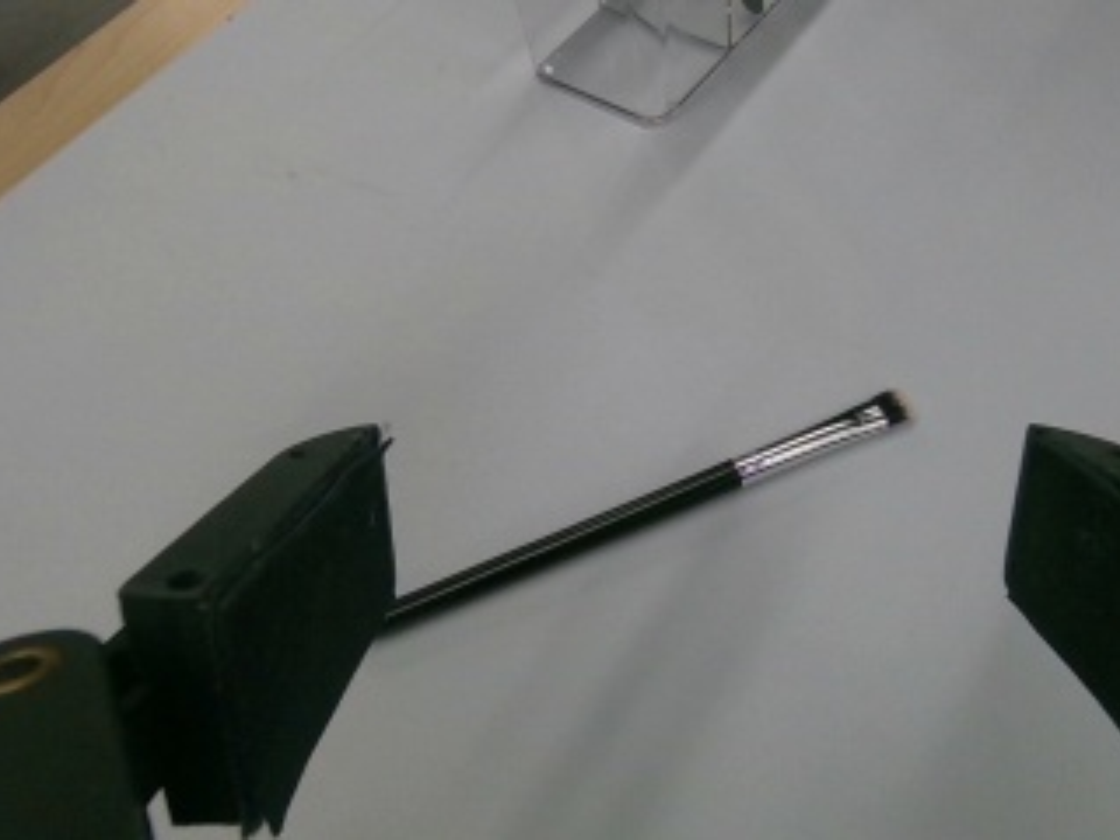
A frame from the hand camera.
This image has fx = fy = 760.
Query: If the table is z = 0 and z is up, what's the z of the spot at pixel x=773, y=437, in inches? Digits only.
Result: 0.0
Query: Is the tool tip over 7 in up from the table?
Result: No
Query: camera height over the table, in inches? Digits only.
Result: 7.1
